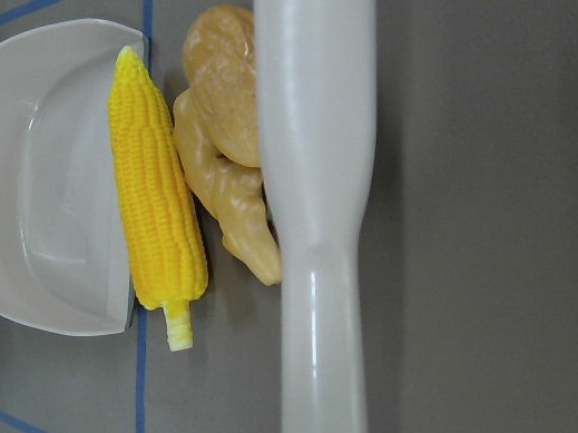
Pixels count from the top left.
1. Would a gripper nudging the corn straight to the image's closest side edge push it left or right?
left
2. To centre the corn in the frame, would a left or right pan of the camera help?
left
